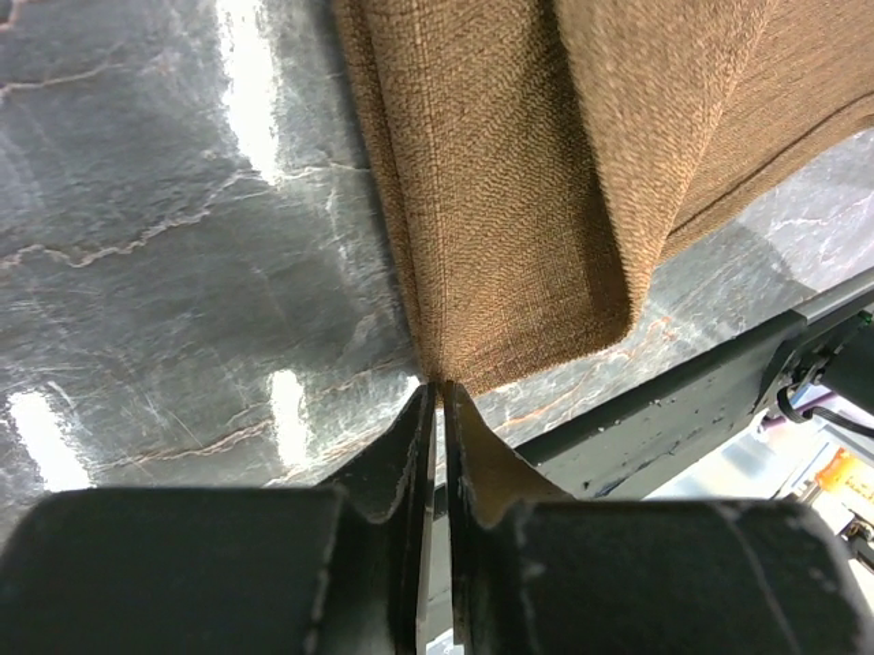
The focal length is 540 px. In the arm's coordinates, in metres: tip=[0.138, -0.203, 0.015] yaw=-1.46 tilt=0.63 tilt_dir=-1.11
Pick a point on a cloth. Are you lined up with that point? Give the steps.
Cloth: pixel (560, 143)
Where the gripper would land if lowered straight down: (423, 380)
Error right in the image ≈ 0.041 m
Error up in the image ≈ 0.061 m
Image right, in the arm's axes = (cos(yaw), sin(yaw)) = (cos(-1.46), sin(-1.46)) = (0.111, -0.994)
Image up, in the arm's axes = (-sin(yaw), cos(yaw)) = (0.994, 0.111)
Move = error right × image right + error up × image up = 0.041 × (0.111, -0.994) + 0.061 × (0.994, 0.111) = (0.065, -0.034) m
Target = tip + move = (0.138, -0.203) + (0.065, -0.034) = (0.203, -0.237) m
Length of the move = √(0.065² + (-0.034)²) = 0.073 m
Lined up (within 0.02 m)? 0.073 ≥ 0.02, so no
